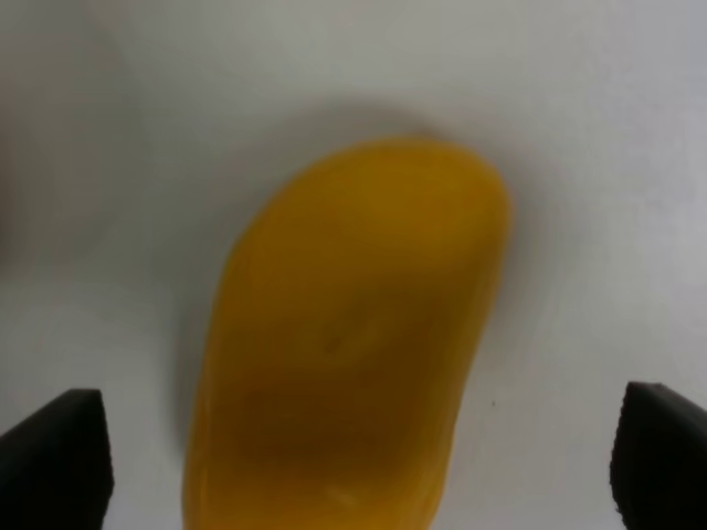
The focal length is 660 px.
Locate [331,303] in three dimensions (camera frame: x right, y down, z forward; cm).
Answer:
(-0.5, 0.8, 16.3)

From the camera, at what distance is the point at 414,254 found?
16.0 centimetres

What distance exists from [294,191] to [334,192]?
0.011 meters

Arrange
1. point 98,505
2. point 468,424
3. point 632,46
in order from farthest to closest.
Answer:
point 468,424 > point 632,46 > point 98,505

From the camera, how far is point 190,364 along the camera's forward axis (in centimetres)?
18.7

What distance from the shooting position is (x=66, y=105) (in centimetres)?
17.3

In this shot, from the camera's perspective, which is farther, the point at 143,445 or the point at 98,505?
the point at 143,445

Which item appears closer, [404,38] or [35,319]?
[404,38]

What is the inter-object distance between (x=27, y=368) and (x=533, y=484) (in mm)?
146

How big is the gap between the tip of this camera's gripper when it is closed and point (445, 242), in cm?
5.8

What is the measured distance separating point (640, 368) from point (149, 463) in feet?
0.453

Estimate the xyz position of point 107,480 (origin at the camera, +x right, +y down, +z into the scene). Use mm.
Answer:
(-42, 37, 117)

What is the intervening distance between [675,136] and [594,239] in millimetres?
28

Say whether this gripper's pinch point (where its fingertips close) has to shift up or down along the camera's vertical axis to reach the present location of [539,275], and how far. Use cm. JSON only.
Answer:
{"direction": "up", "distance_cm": 2.9}

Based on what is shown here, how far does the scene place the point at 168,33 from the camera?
0.164m

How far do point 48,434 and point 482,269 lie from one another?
4.14 inches

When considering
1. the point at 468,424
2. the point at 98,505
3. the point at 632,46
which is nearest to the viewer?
the point at 98,505

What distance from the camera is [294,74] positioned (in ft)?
0.530

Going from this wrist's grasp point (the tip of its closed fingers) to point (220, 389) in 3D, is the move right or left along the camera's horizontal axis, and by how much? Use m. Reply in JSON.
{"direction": "left", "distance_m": 0.039}

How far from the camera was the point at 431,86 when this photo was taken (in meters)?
0.157

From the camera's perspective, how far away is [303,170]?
16.7 cm

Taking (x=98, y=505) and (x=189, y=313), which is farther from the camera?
(x=189, y=313)

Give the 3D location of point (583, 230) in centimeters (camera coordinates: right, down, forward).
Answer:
(5.6, -0.9, 16.0)

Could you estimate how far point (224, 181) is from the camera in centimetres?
17.1

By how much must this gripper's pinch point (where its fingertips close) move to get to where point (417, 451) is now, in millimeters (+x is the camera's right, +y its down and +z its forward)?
(13, 17, 56)

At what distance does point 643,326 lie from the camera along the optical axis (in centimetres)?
16.3
